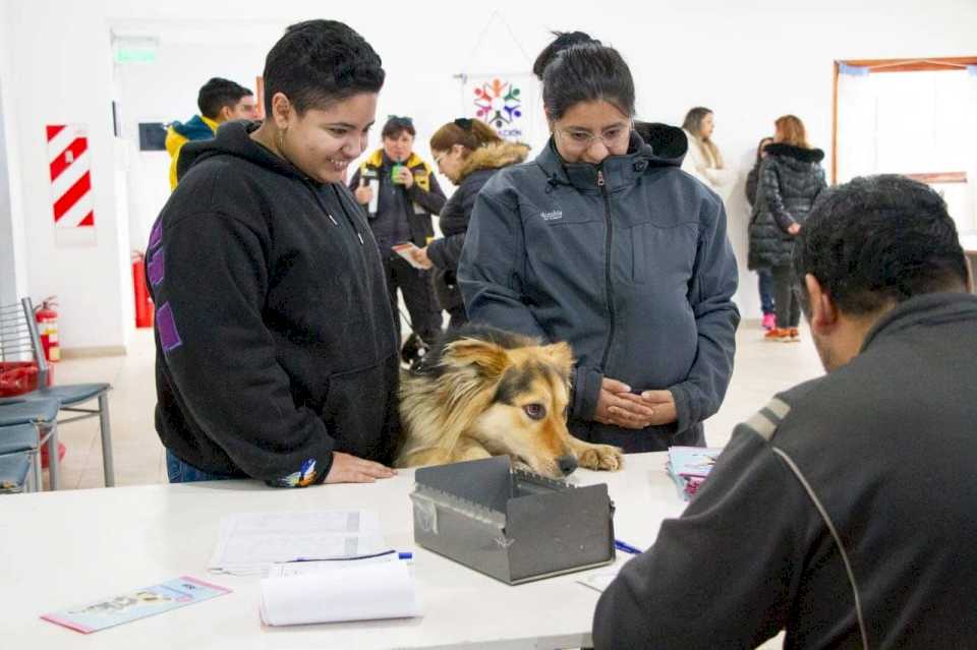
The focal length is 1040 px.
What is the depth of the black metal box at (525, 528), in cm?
169.4
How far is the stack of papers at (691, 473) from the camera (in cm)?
218.8
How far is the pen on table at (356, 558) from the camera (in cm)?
178.8
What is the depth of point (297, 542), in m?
1.872
